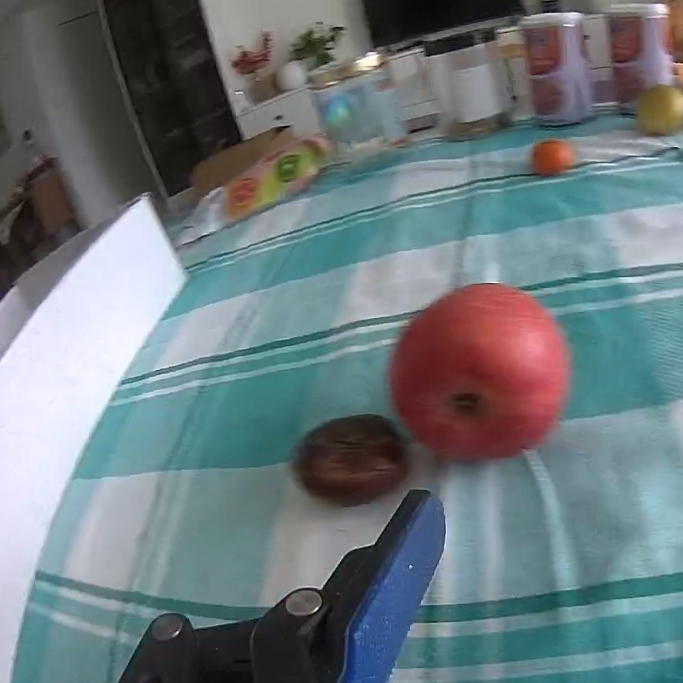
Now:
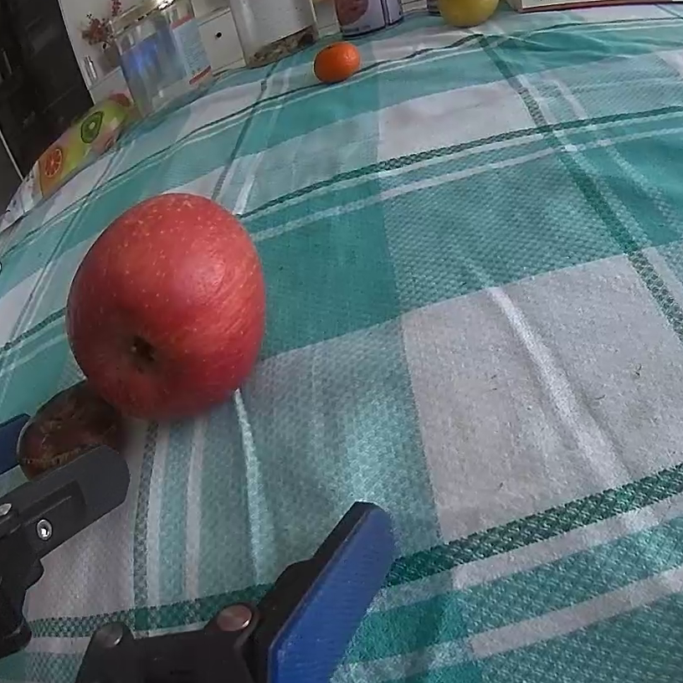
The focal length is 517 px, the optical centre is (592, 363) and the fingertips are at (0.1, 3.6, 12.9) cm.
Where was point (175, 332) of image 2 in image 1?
[519, 397]
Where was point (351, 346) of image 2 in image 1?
[632, 423]
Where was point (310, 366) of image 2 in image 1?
[600, 434]
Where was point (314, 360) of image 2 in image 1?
[603, 429]
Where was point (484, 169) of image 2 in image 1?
out of view
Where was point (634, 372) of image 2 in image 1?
out of view
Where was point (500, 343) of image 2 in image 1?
out of view
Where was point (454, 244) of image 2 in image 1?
out of view
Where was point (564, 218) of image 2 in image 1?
out of view
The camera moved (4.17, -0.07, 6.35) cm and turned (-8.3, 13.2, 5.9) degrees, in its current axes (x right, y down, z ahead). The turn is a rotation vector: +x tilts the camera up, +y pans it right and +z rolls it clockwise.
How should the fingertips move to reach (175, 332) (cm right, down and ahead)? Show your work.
In image 1: (519, 397)
Lens distortion: too large to triangulate
Estimated depth ≈ 10.1 cm
Right of the camera ≈ -10.7 cm
Down from the camera ≈ -0.8 cm
Offset = (right, down, depth) - fingertips = (-10.7, -0.8, 10.1) - (0.1, 3.6, 12.9) = (-10.8, -4.4, -2.8) cm
Between the fingers? no
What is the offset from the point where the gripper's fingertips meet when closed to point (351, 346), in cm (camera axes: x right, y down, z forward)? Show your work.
In image 1: (632, 423)
Lens distortion: too large to triangulate
Estimated depth ≈ 14.6 cm
Right of the camera ≈ -7.4 cm
Down from the camera ≈ -0.5 cm
Offset = (right, down, depth) - fingertips = (-7.4, -0.5, 14.6) - (0.1, 3.6, 12.9) = (-7.5, -4.1, 1.7) cm
Between the fingers? no
